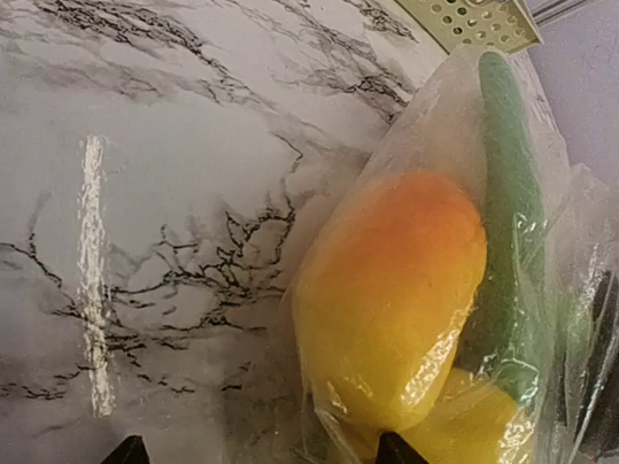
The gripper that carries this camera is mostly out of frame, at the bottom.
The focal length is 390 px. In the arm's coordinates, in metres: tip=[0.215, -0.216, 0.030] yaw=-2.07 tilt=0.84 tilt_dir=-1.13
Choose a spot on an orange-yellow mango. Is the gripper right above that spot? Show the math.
Orange-yellow mango: pixel (391, 276)
Spot straight below the gripper: (215, 435)
Gap right in the picture ≈ 0.025 m
Gap up in the picture ≈ 0.047 m
Picture right, in the arm's axes = (cos(yaw), sin(yaw)) = (cos(-2.07), sin(-2.07)) = (-0.479, -0.878)
Picture up, in the arm's axes = (-sin(yaw), cos(yaw)) = (0.878, -0.479)
Move = gap right * picture right + gap up * picture up = 0.025 * (-0.479, -0.878) + 0.047 * (0.878, -0.479) = (0.029, -0.044) m
New position = tip + move = (0.215, -0.216) + (0.029, -0.044) = (0.244, -0.260) m
Length of the move = sqrt(0.029^2 + (-0.044)^2) = 0.053 m
Lined up (within 0.02 m)? 0.053 >= 0.02, so no
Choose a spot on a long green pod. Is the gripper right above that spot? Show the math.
Long green pod: pixel (502, 338)
Spot straight below the gripper: (215, 435)
Gap right in the picture ≈ 0.071 m
Gap up in the picture ≈ 0.027 m
Picture right, in the arm's axes = (cos(yaw), sin(yaw)) = (cos(-2.07), sin(-2.07)) = (-0.479, -0.878)
Picture up, in the arm's axes = (-sin(yaw), cos(yaw)) = (0.878, -0.479)
Move = gap right * picture right + gap up * picture up = 0.071 * (-0.479, -0.878) + 0.027 * (0.878, -0.479) = (-0.010, -0.075) m
New position = tip + move = (0.215, -0.216) + (-0.010, -0.075) = (0.205, -0.291) m
Length of the move = sqrt((-0.010)^2 + (-0.075)^2) = 0.076 m
Lined up (within 0.02 m)? 0.076 >= 0.02, so no
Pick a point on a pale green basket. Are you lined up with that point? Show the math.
Pale green basket: pixel (477, 8)
Spot straight below the gripper: (215, 435)
Gap right in the picture ≈ 0.190 m
Gap up in the picture ≈ 0.268 m
Picture right, in the arm's axes = (cos(yaw), sin(yaw)) = (cos(-2.07), sin(-2.07)) = (-0.479, -0.878)
Picture up, in the arm's axes = (-sin(yaw), cos(yaw)) = (0.878, -0.479)
Move = gap right * picture right + gap up * picture up = 0.190 * (-0.479, -0.878) + 0.268 * (0.878, -0.479) = (0.144, -0.295) m
New position = tip + move = (0.215, -0.216) + (0.144, -0.295) = (0.359, -0.511) m
Length of the move = sqrt(0.144^2 + (-0.295)^2) = 0.328 m
Lined up (within 0.02 m)? 0.328 >= 0.02, so no
